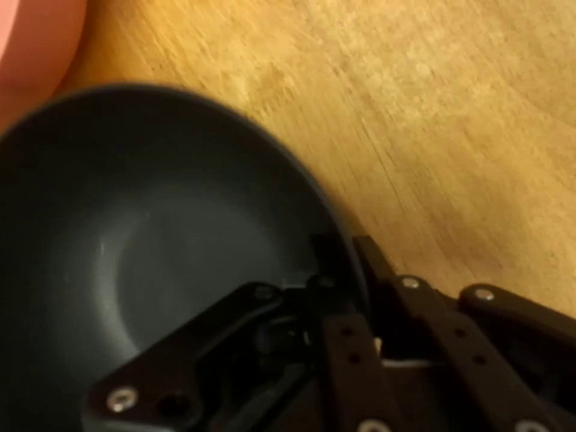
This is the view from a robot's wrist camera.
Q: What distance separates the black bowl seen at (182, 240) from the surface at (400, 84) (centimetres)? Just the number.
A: 12.0
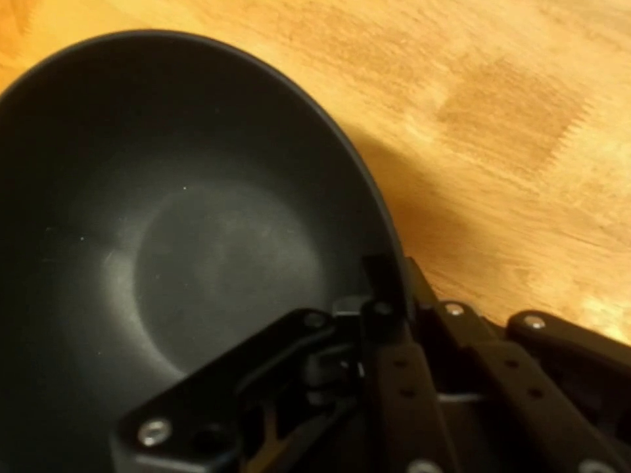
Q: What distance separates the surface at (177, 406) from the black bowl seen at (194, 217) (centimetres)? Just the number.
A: 13.9
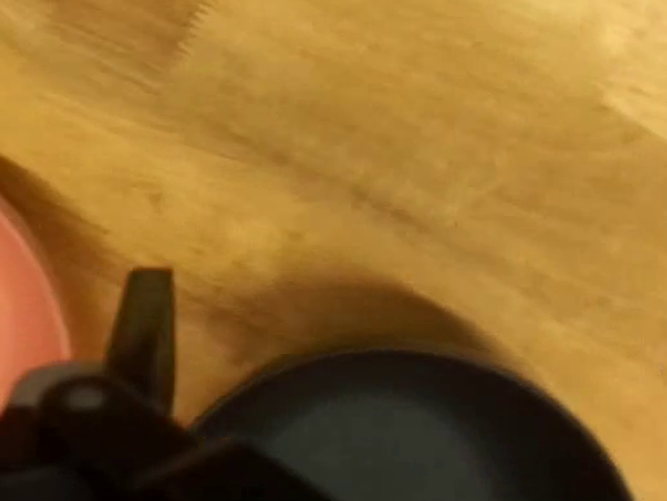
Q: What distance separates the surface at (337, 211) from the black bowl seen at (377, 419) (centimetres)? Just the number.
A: 8.2
